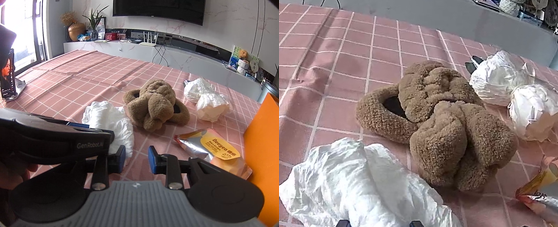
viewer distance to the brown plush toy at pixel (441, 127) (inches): 7
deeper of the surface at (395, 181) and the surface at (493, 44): surface at (493, 44)
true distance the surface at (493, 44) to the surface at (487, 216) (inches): 58
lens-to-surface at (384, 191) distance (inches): 6
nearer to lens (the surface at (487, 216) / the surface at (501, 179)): surface at (487, 216)
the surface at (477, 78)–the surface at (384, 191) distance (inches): 8
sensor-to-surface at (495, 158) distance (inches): 7
